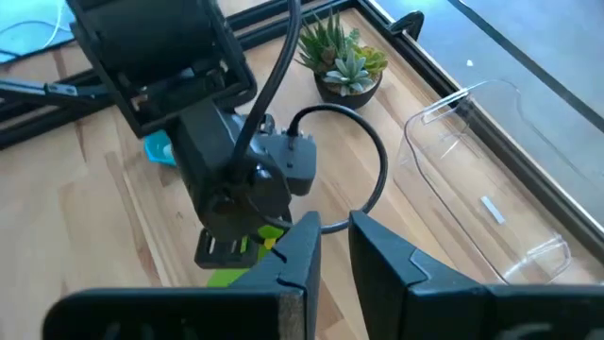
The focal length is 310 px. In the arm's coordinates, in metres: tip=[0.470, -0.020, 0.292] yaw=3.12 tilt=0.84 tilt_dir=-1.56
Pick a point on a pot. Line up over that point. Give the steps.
Pot: at (355, 100)
Going straight down, the gripper lands at: (323, 298)
Gap right in the image ≈ 0.050 m
Gap up in the image ≈ 0.269 m
Image right, in the arm's axes = (cos(yaw), sin(yaw)) = (cos(3.12), sin(3.12)) = (-1.000, 0.022)
Image up, in the arm's axes = (-sin(yaw), cos(yaw)) = (-0.022, -1.000)
Move = gap right × image right + gap up × image up = 0.050 × (-1.000, 0.022) + 0.269 × (-0.022, -1.000) = (-0.056, -0.268) m
New position = tip + move = (0.470, -0.020) + (-0.056, -0.268) = (0.414, -0.288) m
Length of the move = √((-0.056)² + (-0.268)²) = 0.274 m
Lined up before the move (within 0.02 m)? 0.274 ≥ 0.02, so no
